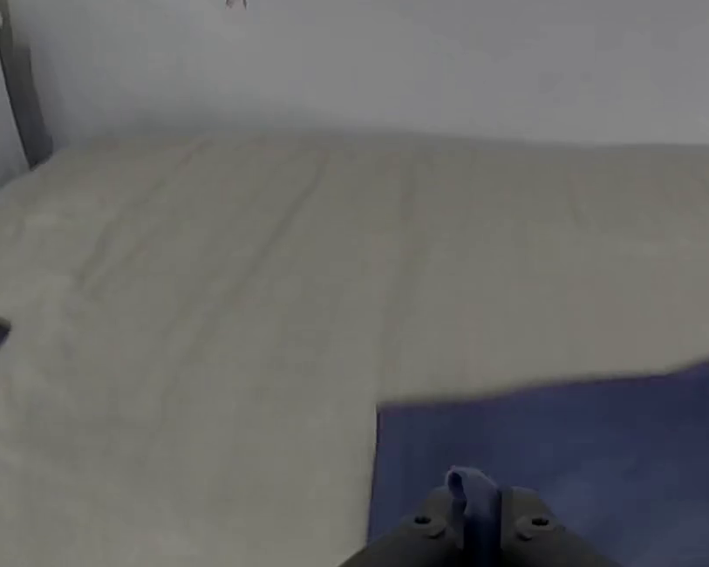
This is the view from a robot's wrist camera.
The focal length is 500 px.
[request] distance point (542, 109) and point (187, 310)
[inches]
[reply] ~29.1 inches
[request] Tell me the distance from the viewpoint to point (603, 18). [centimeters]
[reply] Looks like 73.5 centimeters.
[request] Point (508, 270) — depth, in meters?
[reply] Close to 0.510 meters.
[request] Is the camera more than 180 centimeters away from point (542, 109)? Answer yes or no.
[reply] no
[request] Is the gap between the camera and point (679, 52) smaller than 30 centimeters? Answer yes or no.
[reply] no
